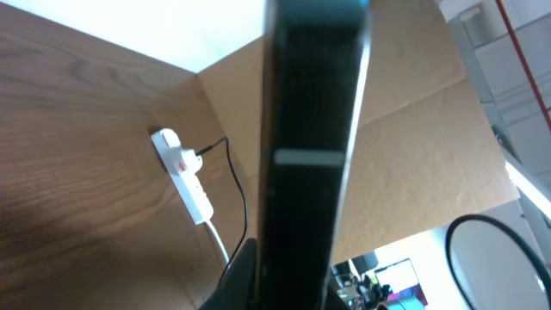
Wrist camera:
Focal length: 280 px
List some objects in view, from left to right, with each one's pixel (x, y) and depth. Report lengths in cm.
1. white power plug: [182, 164]; 55.3 cm
2. brown cardboard box: [427, 155]; 90.0 cm

